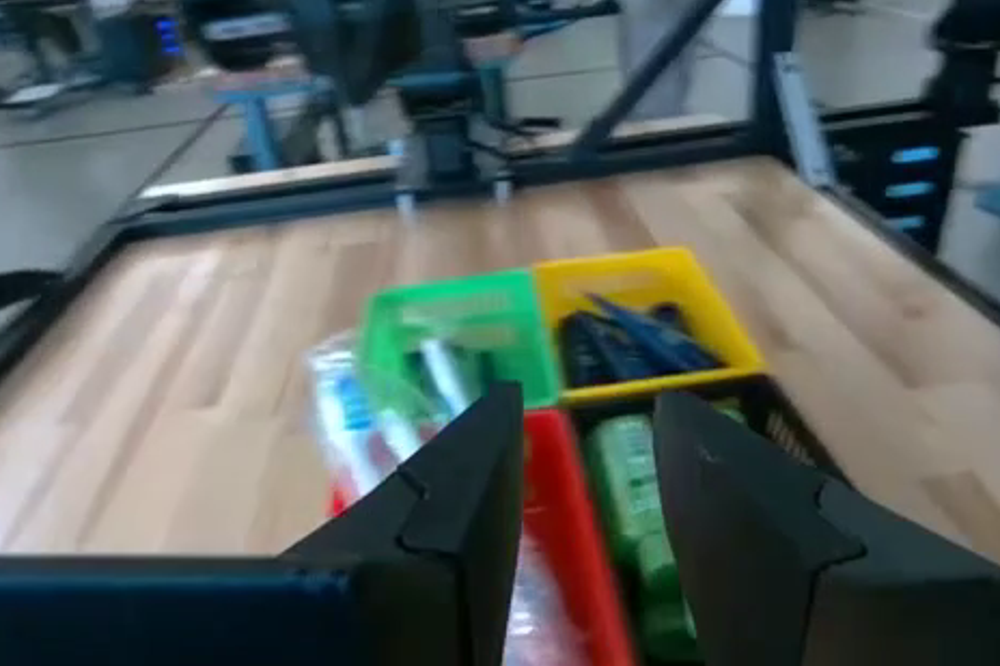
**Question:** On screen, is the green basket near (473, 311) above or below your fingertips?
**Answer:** above

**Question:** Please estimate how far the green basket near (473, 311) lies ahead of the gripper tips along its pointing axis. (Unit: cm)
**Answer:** 37.3

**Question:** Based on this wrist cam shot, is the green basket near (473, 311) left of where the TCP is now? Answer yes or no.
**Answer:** yes

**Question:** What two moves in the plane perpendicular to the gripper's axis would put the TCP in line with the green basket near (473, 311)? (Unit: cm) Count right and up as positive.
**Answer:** -5.1, -11.8

